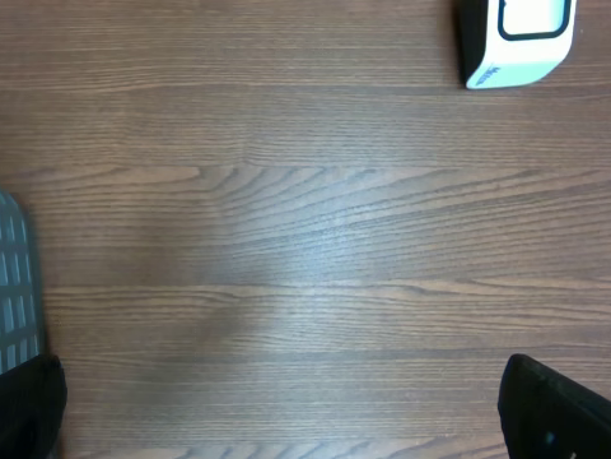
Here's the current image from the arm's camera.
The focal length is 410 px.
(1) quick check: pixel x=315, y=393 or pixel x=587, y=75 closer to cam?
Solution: pixel x=315, y=393
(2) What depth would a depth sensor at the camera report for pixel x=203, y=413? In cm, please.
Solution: 40.7
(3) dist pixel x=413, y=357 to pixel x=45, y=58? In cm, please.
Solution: 49.7
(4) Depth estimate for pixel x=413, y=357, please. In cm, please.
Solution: 44.2
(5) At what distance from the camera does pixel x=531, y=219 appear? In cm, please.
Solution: 47.1
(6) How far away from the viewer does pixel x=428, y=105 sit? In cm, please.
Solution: 46.5
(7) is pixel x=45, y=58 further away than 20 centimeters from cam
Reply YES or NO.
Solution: YES.
